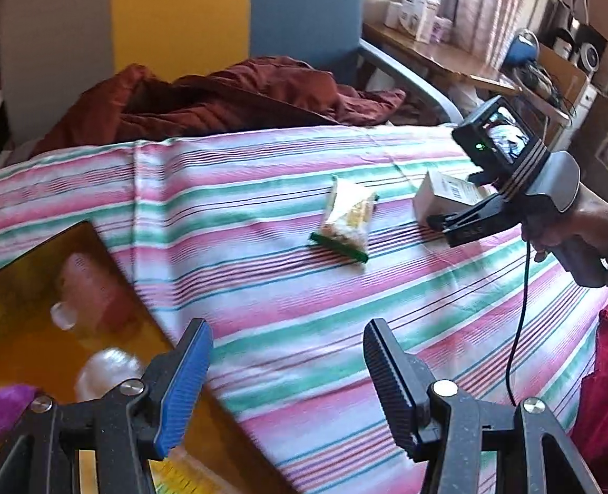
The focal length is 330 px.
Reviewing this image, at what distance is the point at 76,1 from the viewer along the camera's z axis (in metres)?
0.494

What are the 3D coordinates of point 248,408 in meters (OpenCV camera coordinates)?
(-0.039, 0.117, 0.212)

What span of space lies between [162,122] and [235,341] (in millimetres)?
375

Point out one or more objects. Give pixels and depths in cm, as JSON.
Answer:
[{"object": "dark red cloth", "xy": [221, 101], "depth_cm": 48.8}, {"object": "gold box", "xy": [94, 238], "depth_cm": 23.1}, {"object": "chair", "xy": [183, 22], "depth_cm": 66.0}]

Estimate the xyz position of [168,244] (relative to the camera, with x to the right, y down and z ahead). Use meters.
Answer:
(-0.134, -0.002, 0.303)

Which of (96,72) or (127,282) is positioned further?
(96,72)

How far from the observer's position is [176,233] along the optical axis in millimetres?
310

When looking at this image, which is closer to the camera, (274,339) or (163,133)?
(274,339)

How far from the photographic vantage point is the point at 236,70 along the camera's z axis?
511 millimetres

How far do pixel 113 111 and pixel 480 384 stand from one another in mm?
620

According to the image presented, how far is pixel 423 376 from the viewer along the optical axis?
78 millimetres

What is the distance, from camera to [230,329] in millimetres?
250

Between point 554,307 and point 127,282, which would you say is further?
point 554,307

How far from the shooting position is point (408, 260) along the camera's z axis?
0.336 metres

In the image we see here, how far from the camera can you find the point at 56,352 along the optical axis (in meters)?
0.204

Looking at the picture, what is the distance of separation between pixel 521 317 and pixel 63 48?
1095 mm

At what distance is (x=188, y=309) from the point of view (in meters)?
0.260

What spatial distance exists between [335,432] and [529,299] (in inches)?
11.43
